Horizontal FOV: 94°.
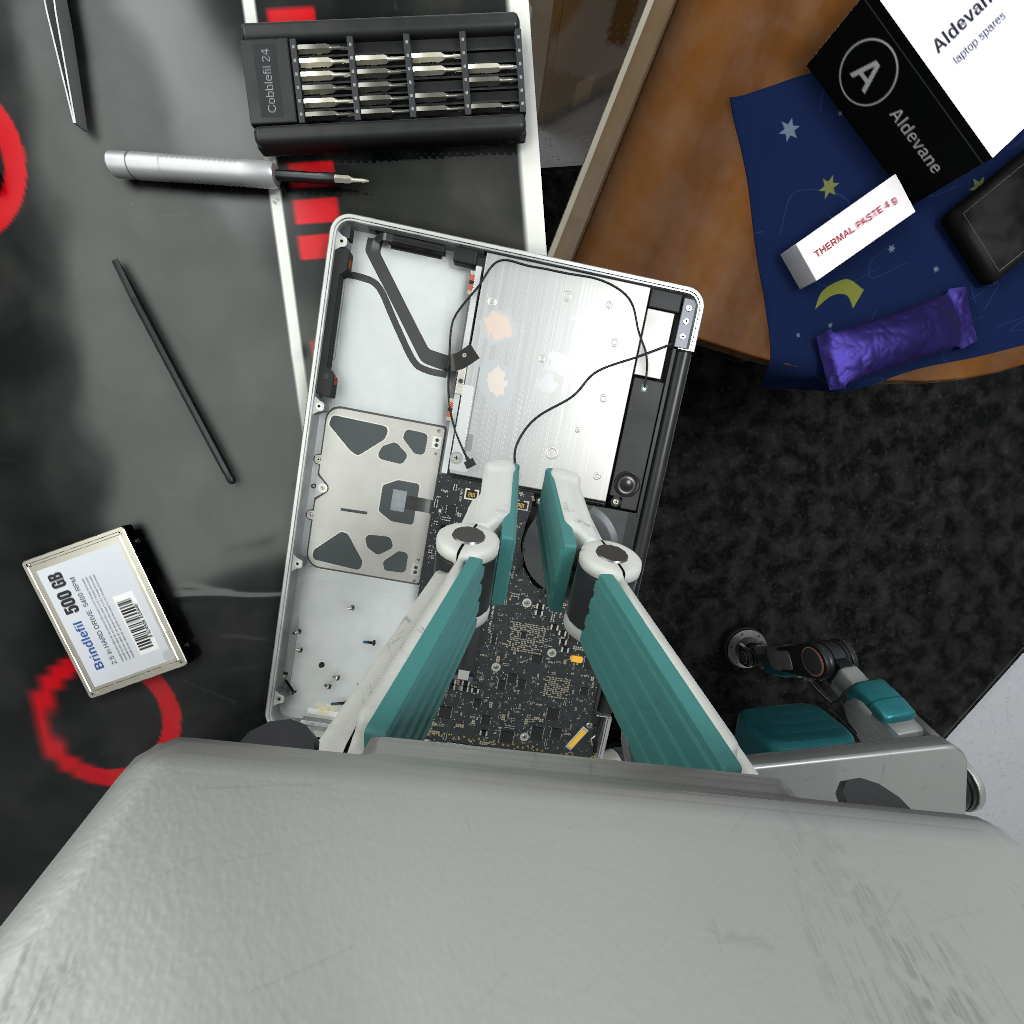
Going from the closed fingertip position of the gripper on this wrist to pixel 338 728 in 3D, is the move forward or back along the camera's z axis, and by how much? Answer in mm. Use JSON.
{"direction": "back", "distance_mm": 94}

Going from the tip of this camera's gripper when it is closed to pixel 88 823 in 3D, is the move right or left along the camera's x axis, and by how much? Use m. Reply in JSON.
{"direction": "left", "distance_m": 0.043}

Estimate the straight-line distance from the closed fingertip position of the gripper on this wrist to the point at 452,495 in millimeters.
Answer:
135

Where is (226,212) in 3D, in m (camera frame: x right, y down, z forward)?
(-0.176, -0.184, 0.290)

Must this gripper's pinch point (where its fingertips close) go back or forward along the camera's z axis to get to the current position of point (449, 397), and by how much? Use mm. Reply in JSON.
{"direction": "forward", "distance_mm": 120}

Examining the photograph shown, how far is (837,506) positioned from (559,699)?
42.44 inches

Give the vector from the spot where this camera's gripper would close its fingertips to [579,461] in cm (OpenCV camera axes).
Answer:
(3.6, -3.2, 12.6)

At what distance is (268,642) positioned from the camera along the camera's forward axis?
0.325 m

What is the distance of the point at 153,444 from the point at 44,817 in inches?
11.00

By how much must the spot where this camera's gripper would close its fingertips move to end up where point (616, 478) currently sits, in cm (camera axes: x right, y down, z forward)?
(6.0, -2.1, 12.8)

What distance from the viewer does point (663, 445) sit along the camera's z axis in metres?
0.299

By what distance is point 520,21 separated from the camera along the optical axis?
28.4 cm

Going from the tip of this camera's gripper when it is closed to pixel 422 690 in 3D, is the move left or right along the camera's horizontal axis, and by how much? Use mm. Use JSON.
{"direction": "left", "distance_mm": 22}

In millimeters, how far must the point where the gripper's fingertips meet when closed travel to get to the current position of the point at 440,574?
60

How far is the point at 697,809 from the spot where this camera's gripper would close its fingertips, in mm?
128

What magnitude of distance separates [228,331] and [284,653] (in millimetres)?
210

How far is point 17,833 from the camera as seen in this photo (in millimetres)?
335

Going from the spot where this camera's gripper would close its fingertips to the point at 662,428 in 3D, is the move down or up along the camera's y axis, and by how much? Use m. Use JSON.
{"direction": "up", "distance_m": 0.053}

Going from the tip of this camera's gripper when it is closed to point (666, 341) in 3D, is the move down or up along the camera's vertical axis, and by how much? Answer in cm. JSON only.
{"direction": "up", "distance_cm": 10.5}

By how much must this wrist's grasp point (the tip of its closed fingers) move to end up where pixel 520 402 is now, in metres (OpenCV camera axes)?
(-0.001, -0.068, 0.120)
